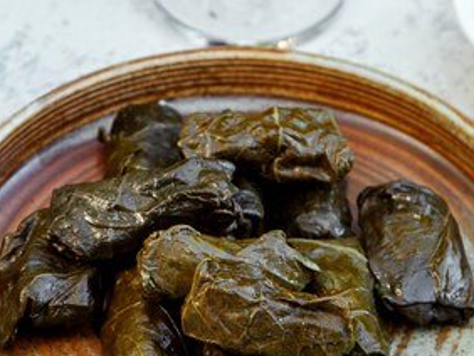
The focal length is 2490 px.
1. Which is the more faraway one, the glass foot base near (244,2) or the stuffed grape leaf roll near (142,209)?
It would be the glass foot base.
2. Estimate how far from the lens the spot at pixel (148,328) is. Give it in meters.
The camera is 0.79 m from the spot at pixel (148,328).
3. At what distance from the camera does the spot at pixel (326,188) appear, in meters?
Roughly 0.84 m.
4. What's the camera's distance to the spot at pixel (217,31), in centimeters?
That's 96 cm.
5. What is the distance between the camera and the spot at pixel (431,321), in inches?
Close to 32 in.
